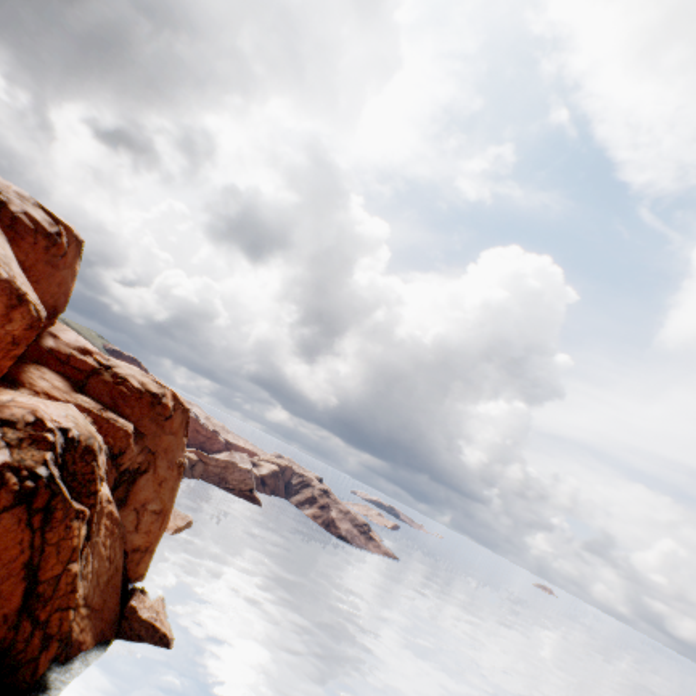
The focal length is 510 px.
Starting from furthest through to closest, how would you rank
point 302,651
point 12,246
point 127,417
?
1. point 302,651
2. point 127,417
3. point 12,246

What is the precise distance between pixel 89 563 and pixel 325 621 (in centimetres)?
4175

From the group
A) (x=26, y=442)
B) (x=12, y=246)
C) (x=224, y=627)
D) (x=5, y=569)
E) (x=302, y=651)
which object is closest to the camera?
(x=5, y=569)

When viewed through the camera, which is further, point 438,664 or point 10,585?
point 438,664

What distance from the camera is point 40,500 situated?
26.6 m

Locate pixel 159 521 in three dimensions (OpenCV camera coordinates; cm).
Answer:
(-1982, 1838, 5075)

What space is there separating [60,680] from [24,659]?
4396mm

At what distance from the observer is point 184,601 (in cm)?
5115

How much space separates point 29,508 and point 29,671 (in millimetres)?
11007

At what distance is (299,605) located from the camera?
68583mm

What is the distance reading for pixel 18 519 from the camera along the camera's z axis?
2545cm

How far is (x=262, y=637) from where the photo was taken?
52664 mm

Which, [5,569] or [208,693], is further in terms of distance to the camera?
[208,693]

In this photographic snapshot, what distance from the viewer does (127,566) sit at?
48036mm

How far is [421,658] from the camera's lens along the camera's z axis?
73389mm

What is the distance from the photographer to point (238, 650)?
4715 cm

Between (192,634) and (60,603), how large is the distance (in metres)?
20.1

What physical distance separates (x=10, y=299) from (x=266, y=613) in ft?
156

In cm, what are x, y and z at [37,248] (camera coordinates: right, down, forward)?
(-2296, -716, 3668)

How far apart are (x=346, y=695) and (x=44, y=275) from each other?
48.6m

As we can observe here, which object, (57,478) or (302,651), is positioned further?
(302,651)

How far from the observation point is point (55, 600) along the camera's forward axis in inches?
1131

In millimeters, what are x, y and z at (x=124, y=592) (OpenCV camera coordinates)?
(-21071, 23109, 44593)
